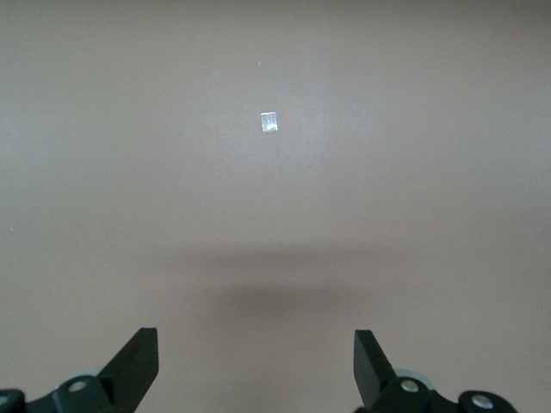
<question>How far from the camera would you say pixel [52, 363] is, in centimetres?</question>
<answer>59.8cm</answer>
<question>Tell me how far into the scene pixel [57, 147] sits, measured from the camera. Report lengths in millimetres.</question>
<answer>553mm</answer>
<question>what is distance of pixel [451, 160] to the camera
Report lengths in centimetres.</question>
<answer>53.8cm</answer>
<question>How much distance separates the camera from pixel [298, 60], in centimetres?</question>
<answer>52.6cm</answer>
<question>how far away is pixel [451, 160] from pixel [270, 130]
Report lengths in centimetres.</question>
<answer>29.7cm</answer>
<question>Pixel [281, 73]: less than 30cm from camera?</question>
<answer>nope</answer>
